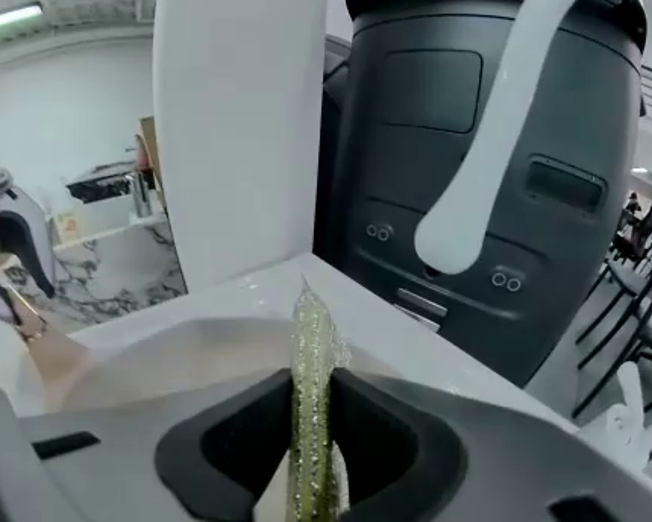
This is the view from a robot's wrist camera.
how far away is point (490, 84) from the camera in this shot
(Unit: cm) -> 22.3
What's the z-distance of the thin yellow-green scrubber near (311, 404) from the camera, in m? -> 0.090
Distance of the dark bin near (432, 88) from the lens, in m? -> 0.273
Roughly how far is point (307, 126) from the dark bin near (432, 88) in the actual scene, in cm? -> 20.2
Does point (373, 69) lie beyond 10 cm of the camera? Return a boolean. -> True
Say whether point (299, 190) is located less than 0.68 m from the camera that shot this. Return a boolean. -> True
